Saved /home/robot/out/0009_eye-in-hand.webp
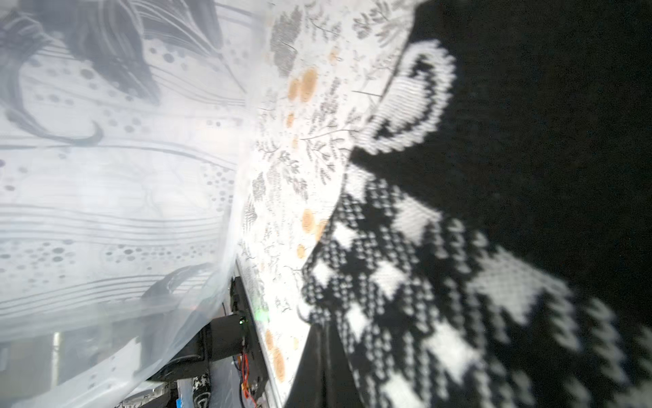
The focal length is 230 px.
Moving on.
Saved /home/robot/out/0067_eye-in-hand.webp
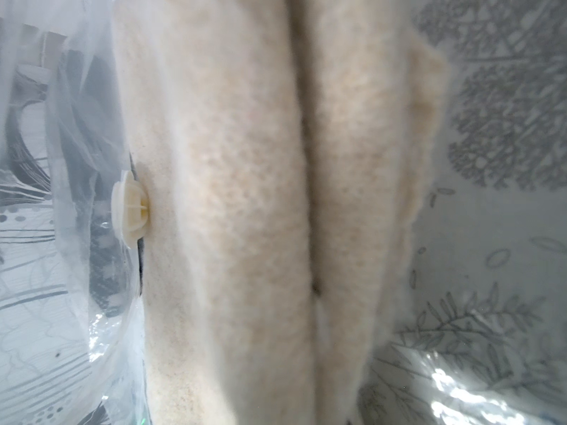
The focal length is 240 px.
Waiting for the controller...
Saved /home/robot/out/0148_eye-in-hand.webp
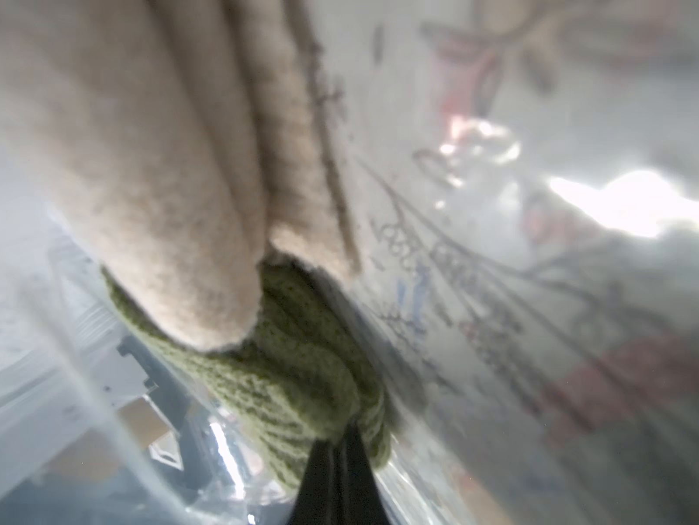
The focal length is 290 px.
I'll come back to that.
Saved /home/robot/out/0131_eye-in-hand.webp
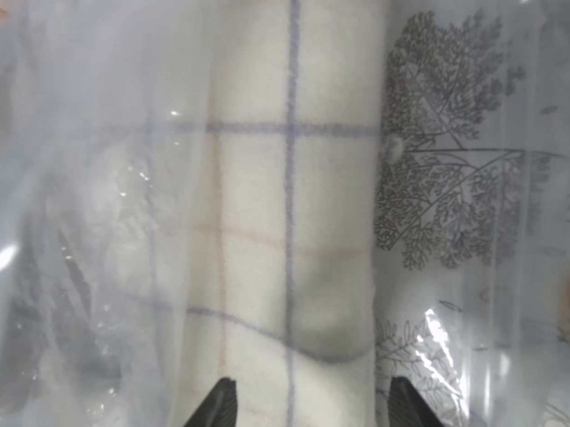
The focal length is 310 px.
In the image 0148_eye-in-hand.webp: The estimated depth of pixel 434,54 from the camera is 1.3 inches.
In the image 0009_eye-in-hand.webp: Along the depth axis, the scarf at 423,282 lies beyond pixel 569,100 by 1.5 inches.
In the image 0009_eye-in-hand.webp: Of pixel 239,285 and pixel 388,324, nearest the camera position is pixel 388,324.
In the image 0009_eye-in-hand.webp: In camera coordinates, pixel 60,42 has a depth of 14.2 inches.
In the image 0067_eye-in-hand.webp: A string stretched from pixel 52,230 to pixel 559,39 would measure 32.0 inches.
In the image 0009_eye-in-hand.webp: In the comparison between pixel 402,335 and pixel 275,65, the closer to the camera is pixel 402,335.
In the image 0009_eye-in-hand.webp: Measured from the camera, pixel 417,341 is 4.4 inches away.
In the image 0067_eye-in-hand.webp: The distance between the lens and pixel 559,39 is 2.3 inches.
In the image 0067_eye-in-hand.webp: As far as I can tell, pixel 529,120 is 2.5 inches from the camera.
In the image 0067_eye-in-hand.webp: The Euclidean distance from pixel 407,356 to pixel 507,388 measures 1.2 inches.
